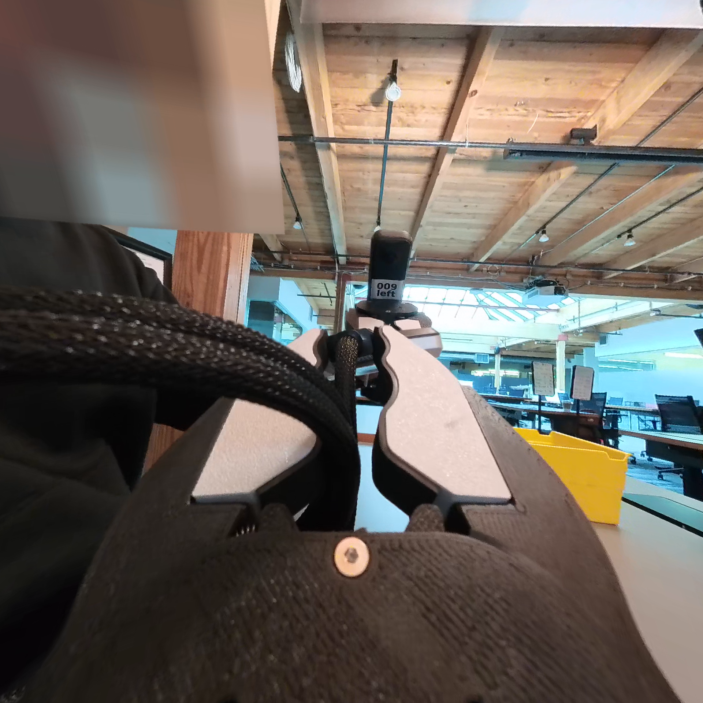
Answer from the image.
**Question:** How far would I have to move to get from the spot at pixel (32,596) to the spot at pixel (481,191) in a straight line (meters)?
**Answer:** 4.58 metres

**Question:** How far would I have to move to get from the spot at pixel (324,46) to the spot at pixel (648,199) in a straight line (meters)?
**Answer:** 3.84 metres

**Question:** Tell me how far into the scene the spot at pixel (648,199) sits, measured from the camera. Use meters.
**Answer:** 3.40 metres

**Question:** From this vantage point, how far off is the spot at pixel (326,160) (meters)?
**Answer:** 3.06 metres

